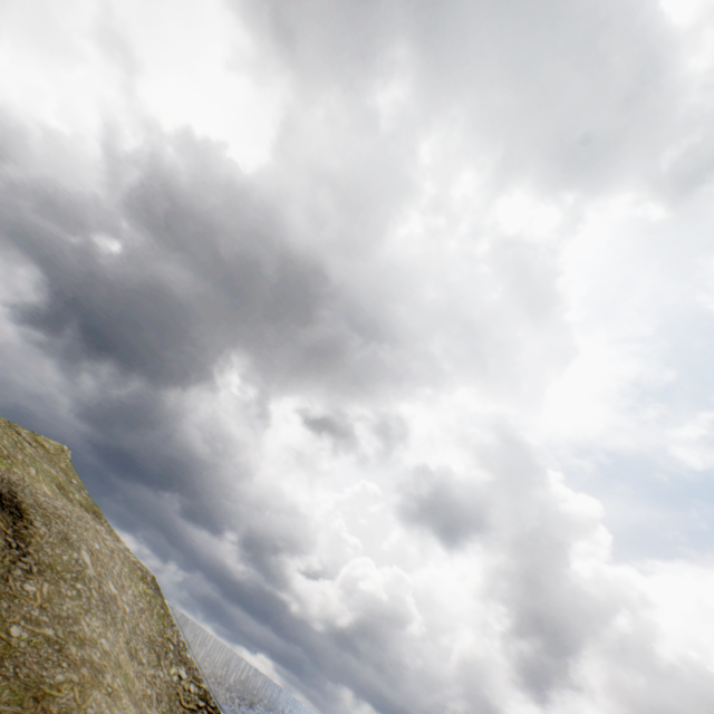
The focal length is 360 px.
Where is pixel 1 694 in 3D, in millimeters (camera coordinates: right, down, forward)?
(-16018, 15214, 16094)

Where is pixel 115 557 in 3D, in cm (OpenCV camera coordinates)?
(-2582, 2140, 3816)

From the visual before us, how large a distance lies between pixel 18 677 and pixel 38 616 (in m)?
4.53

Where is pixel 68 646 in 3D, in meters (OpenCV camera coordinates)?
(-16.93, 16.99, 20.95)

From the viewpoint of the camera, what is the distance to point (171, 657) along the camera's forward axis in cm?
3672

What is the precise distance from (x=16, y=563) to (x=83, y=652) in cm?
720

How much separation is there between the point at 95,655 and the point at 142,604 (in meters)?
18.0

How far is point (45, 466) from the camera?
46.2 meters

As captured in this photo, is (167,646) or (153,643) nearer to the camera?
(153,643)

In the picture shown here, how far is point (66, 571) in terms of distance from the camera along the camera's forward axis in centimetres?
2662

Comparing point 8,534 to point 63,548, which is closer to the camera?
point 8,534

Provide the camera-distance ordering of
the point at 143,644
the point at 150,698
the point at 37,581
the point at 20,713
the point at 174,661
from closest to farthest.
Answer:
the point at 20,713 → the point at 37,581 → the point at 150,698 → the point at 143,644 → the point at 174,661

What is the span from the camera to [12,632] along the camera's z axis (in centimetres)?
1906

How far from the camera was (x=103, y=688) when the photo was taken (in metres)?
20.8

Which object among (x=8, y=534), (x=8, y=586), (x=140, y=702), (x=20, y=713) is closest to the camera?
(x=20, y=713)

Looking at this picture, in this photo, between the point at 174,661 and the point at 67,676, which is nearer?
the point at 67,676

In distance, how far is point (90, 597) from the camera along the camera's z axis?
88.2 feet

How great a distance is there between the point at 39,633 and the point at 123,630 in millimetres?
12241

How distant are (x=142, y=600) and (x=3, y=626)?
23.2m

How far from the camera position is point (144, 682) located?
3020 centimetres

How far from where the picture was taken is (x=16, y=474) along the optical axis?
3334cm

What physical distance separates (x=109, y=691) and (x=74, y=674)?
3125 mm

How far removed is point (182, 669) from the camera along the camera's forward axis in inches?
1442
